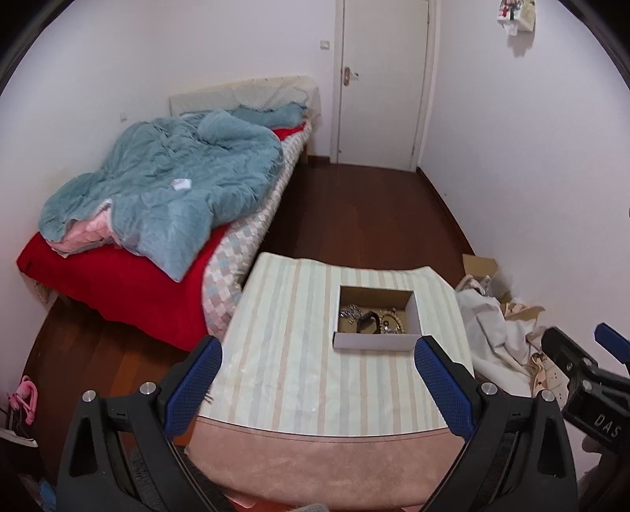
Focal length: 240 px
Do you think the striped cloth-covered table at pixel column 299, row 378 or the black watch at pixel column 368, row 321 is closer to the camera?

The closer one is the striped cloth-covered table.

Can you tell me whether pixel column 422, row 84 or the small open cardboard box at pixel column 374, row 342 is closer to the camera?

The small open cardboard box at pixel column 374, row 342 sits closer.

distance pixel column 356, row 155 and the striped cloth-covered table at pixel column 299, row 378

Just about 2371 mm.

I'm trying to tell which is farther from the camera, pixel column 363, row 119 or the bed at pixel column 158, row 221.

It's pixel column 363, row 119.

